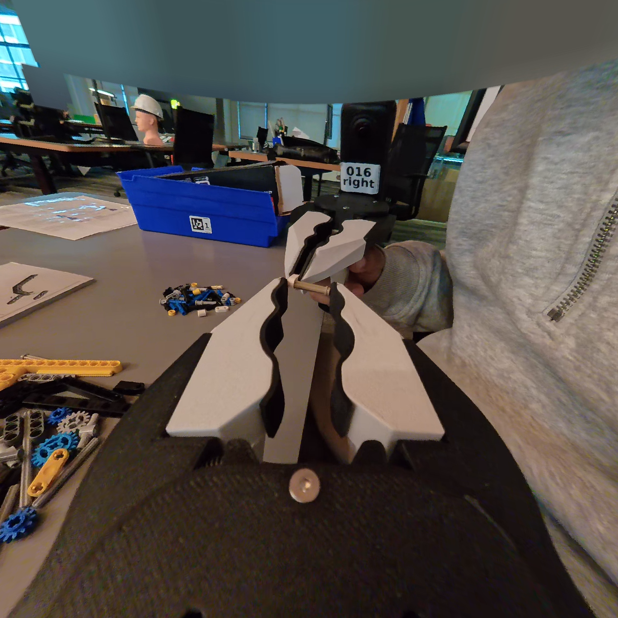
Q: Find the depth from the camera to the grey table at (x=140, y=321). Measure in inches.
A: approx. 11.2 inches
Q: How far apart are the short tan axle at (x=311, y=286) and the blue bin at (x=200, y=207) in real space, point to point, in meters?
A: approx. 0.413 meters
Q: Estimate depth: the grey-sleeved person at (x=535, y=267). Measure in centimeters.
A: approx. 15.2 centimeters
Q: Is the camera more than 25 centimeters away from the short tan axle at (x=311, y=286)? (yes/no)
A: no
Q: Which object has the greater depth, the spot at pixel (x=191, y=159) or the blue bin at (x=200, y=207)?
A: the spot at pixel (x=191, y=159)
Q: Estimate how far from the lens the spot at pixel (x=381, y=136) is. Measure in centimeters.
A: approx. 22.1 centimeters
